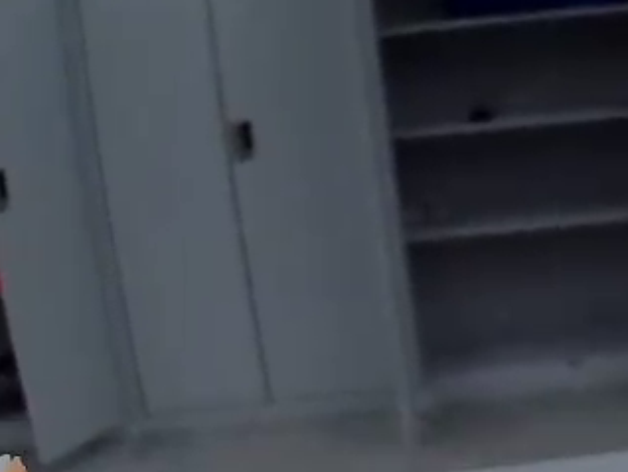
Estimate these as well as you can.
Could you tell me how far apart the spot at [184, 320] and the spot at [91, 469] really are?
About 0.61 m.
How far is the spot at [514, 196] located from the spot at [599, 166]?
Roughly 0.32 m.
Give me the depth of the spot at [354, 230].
3.54 m.
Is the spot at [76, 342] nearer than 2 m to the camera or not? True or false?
false
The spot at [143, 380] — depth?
It's roughly 3.78 m from the lens.
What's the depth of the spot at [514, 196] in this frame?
Roughly 3.79 m from the viewpoint.
